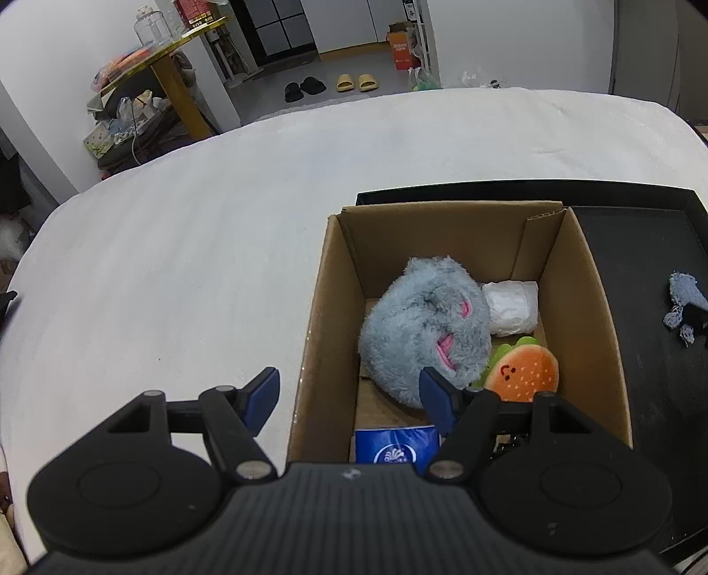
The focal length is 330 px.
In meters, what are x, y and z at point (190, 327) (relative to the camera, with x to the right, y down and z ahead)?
(-0.172, 0.035, 0.324)

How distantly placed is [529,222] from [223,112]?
1.802 m

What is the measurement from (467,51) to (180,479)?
1590mm

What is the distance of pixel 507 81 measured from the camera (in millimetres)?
1159

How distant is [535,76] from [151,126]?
1702 millimetres

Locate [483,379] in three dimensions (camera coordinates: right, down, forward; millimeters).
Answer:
(81, 52, 185)

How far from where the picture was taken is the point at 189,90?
3.896 ft

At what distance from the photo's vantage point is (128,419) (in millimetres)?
72

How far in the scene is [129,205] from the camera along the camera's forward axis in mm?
566

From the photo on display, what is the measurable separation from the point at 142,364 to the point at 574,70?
1.846 metres

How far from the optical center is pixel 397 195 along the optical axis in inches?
12.29

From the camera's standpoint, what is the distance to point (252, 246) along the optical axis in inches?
14.57

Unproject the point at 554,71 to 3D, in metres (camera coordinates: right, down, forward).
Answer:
(0.945, -1.031, 1.049)

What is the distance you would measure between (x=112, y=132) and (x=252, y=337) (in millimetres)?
1500

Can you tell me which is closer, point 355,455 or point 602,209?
point 355,455

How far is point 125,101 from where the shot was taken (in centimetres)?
102.6

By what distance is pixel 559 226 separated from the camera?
0.178m

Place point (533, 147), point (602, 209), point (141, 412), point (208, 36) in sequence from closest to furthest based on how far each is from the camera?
point (141, 412) < point (602, 209) < point (533, 147) < point (208, 36)

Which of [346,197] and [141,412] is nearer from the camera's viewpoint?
[141,412]

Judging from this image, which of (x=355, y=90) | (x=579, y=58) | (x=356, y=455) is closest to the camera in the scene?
(x=356, y=455)

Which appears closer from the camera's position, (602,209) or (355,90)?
(602,209)

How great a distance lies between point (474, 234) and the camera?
0.200 metres

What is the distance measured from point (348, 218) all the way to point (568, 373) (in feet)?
0.562
